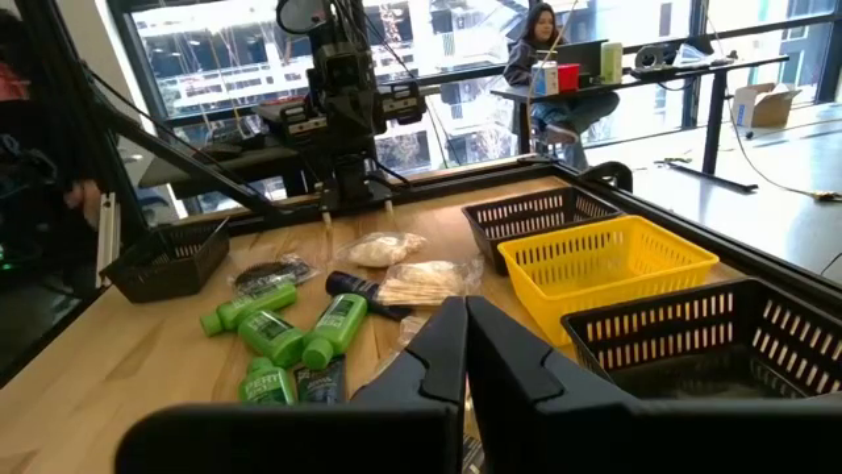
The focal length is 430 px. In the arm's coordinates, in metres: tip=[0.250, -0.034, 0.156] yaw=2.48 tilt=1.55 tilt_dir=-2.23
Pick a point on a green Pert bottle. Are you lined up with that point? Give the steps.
Green Pert bottle: pixel (276, 296)
Spot straight below the gripper: below the image
Error right in the image: about -0.198 m
Error up in the image: about 0.307 m
Image right, in the arm's axes = (cos(yaw), sin(yaw)) = (cos(2.48), sin(2.48)) = (-0.789, 0.614)
Image up, in the arm's axes = (-sin(yaw), cos(yaw)) = (-0.614, -0.789)
Move = error right * image right + error up * image up = -0.198 * (-0.789, 0.614) + 0.307 * (-0.614, -0.789) = (-0.032, -0.364) m
Goal = tip + move = (0.250, -0.034) + (-0.032, -0.364) = (0.218, -0.398) m
Distance to move = sqrt((-0.032)^2 + (-0.364)^2) = 0.365 m
Lined up (within 0.02 m)? 0.365 >= 0.02, so no
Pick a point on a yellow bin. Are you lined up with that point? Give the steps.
Yellow bin: pixel (609, 262)
Spot straight below the gripper: below the image
Error right in the image: about 0.156 m
Error up in the image: about 0.303 m
Image right, in the arm's axes = (cos(yaw), sin(yaw)) = (cos(2.48), sin(2.48)) = (-0.789, 0.614)
Image up, in the arm's axes = (-sin(yaw), cos(yaw)) = (-0.614, -0.789)
Move = error right * image right + error up * image up = 0.156 * (-0.789, 0.614) + 0.303 * (-0.614, -0.789) = (-0.309, -0.143) m
Goal = tip + move = (0.250, -0.034) + (-0.309, -0.143) = (-0.059, -0.177) m
Distance to move = sqrt((-0.309)^2 + (-0.143)^2) = 0.340 m
Lined up (within 0.02 m)? 0.340 >= 0.02, so no
